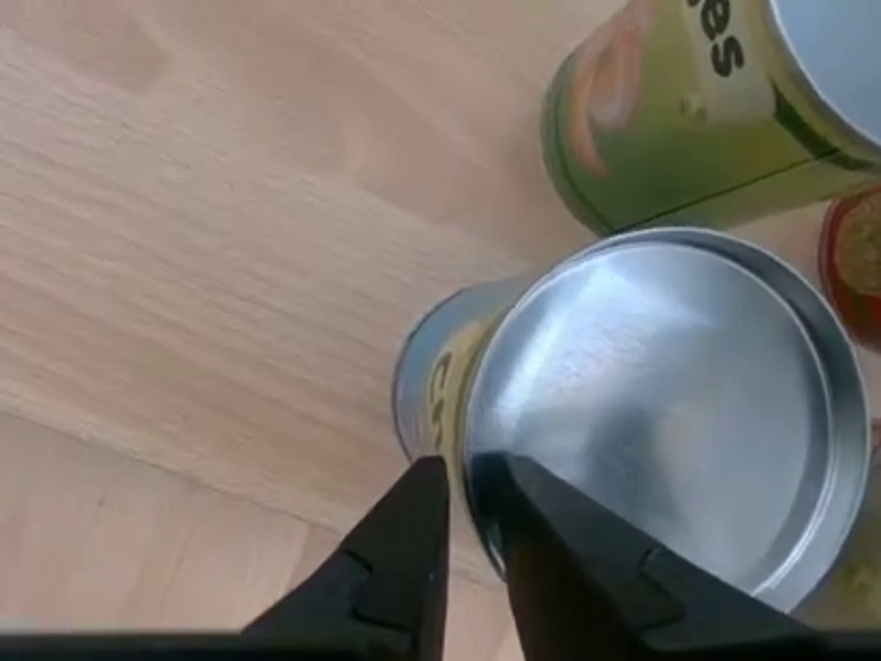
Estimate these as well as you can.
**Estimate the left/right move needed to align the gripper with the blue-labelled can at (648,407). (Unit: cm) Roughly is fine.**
3 centimetres to the right or so.

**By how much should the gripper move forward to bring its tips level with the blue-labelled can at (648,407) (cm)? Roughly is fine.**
Close to 1 centimetre.

